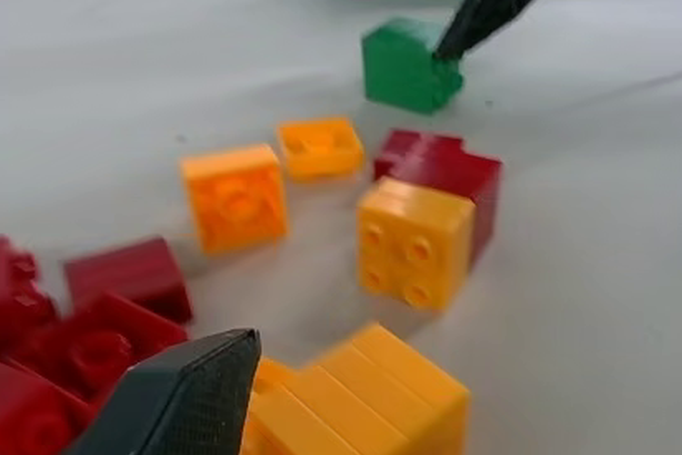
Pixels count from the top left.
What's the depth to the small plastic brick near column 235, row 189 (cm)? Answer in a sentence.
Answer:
From the lens, the small plastic brick near column 235, row 189 is about 22 centimetres away.
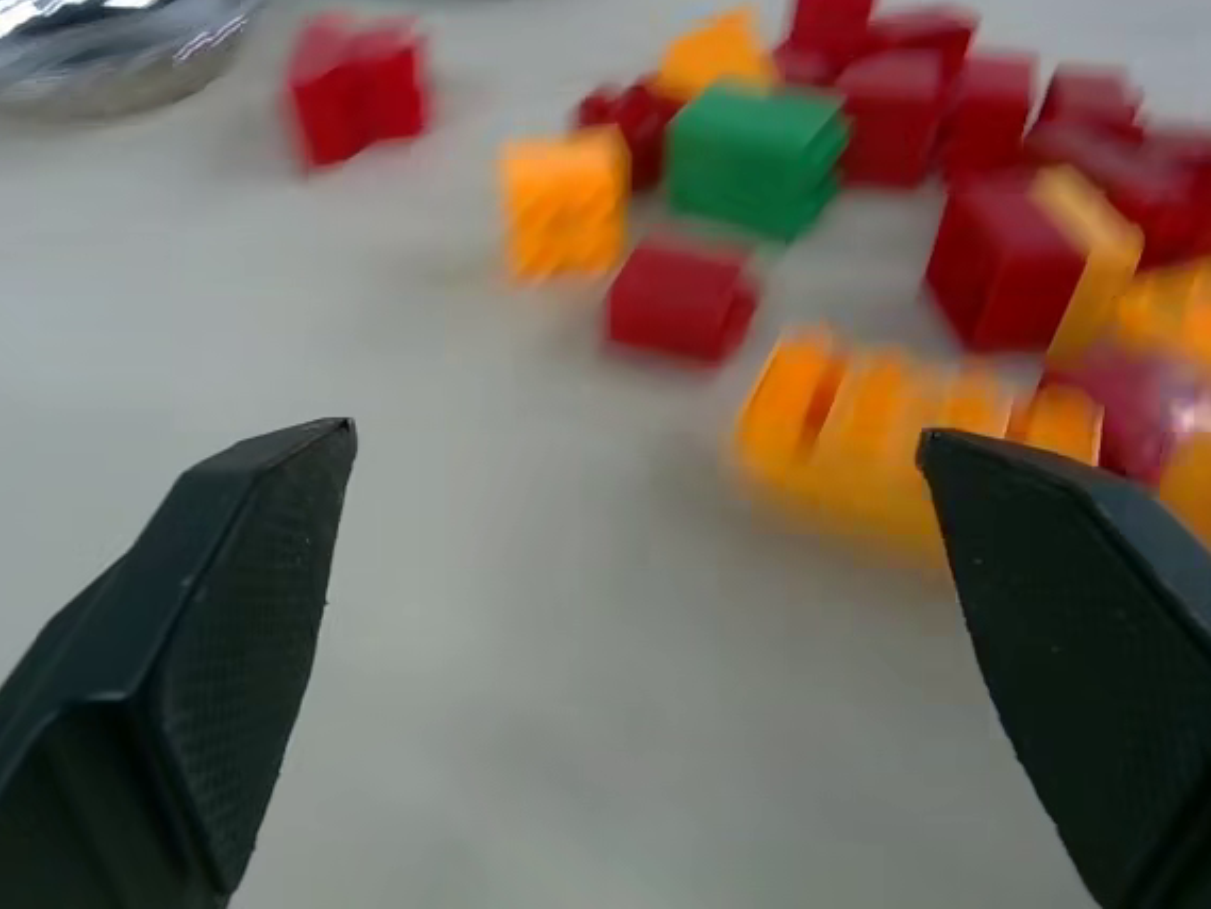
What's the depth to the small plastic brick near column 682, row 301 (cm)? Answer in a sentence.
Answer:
From the lens, the small plastic brick near column 682, row 301 is about 19 centimetres away.
